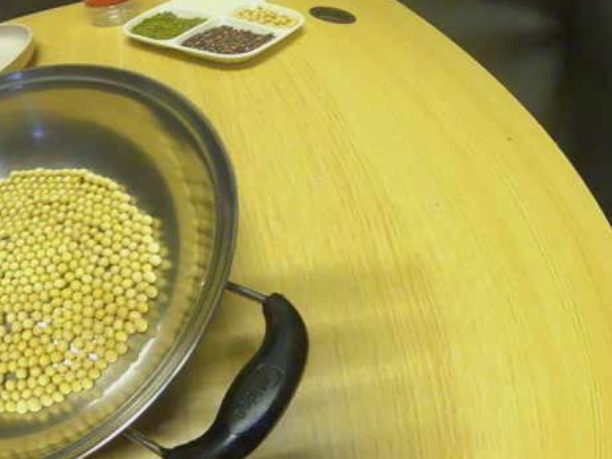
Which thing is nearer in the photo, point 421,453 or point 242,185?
point 421,453

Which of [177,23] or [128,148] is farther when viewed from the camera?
[177,23]

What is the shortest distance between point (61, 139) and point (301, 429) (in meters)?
0.240

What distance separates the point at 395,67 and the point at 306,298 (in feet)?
0.990

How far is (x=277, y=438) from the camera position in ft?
0.589

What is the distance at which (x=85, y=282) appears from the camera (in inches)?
7.72

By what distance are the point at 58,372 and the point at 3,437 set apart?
47 mm

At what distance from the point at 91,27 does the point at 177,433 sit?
0.514 meters

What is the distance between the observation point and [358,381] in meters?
0.204

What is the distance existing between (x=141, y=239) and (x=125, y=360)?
0.075 meters

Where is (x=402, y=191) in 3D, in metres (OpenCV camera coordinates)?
(0.069, -0.031, 0.292)

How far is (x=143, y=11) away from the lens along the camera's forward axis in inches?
18.04

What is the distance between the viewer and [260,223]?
0.259 metres

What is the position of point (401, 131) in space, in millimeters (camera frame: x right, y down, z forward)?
(83, -90, 334)

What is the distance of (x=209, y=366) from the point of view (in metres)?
0.196

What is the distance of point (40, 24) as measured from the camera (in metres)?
0.444

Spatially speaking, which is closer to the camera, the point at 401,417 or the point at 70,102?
the point at 401,417

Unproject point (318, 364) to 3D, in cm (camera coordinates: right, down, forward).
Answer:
(0.9, 7.6, 20.7)

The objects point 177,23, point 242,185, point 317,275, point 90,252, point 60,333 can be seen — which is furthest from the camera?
point 177,23

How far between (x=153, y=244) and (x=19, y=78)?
0.540ft

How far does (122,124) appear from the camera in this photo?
0.226 m

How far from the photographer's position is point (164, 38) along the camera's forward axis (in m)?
0.378

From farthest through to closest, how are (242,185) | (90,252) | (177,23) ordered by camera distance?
(177,23), (242,185), (90,252)
